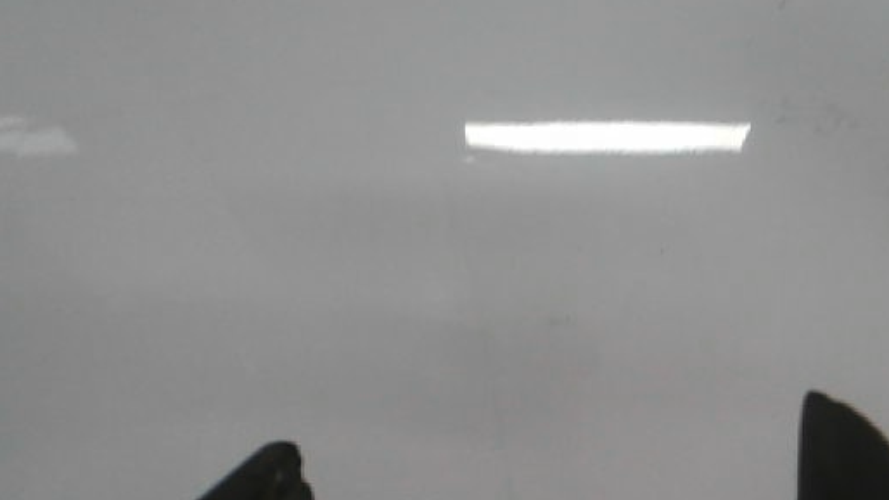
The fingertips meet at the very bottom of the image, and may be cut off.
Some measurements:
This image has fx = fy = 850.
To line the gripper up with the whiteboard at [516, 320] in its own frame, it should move 1.7 centimetres left and 8.3 centimetres down.
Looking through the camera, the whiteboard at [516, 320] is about 37.1 centimetres away.
